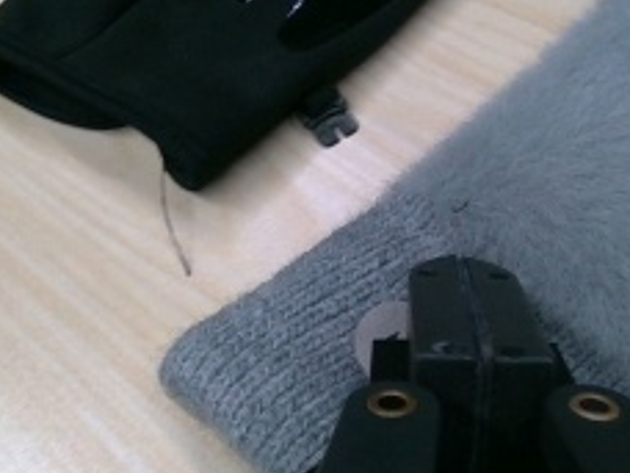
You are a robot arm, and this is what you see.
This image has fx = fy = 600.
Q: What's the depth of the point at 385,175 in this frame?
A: 15.6cm
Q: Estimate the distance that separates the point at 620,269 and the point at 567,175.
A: 2.7cm
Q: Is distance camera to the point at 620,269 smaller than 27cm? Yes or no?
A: Yes
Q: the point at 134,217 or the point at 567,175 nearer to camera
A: The point at 567,175
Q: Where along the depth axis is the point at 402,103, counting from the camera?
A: 16.7cm
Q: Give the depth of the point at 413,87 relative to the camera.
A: 16.9cm
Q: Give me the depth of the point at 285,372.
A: 10.0cm
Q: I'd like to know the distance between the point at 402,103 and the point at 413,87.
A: 0.7cm
